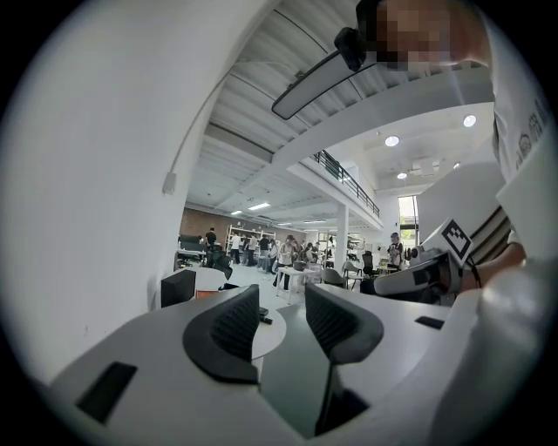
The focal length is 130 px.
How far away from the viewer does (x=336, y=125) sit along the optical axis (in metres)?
1.207

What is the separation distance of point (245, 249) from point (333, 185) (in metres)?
3.889

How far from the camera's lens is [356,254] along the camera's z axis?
412.4 centimetres

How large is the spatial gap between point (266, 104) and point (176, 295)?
1.810 metres

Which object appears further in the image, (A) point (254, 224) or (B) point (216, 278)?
(A) point (254, 224)

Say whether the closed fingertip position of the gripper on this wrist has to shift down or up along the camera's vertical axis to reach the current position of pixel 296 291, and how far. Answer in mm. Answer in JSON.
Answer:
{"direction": "down", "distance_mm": 1876}

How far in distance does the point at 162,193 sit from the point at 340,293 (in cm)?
73.7

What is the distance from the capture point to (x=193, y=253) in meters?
3.465

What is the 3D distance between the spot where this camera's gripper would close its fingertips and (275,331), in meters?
0.552

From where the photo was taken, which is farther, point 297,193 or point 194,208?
point 194,208

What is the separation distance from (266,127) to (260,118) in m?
0.168

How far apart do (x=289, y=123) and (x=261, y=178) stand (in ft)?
4.351

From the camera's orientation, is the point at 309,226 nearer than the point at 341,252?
No

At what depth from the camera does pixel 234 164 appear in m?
2.501

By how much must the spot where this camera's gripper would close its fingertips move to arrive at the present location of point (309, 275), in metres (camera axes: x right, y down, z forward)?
(0.778, 1.378, 3.235)

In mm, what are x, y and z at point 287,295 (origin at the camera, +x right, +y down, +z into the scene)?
(195, 1901, 3148)

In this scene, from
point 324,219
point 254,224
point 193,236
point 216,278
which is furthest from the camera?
point 254,224

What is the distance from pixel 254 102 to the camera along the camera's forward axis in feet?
3.743

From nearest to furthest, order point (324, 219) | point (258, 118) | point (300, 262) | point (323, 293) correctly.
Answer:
point (323, 293)
point (258, 118)
point (300, 262)
point (324, 219)

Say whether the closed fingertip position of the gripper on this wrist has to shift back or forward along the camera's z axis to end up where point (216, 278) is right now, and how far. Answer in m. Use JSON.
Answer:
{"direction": "forward", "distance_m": 0.932}

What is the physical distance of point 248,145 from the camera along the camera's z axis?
1.800 metres

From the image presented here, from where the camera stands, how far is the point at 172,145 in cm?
40.3

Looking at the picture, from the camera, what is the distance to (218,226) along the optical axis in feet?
17.601

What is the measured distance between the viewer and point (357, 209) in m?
3.940

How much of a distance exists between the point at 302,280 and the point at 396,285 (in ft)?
12.390

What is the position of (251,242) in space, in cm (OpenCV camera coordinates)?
(-110.5, 79.5, 507.4)

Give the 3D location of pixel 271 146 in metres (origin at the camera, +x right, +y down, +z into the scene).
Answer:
(-0.127, -1.189, 1.898)
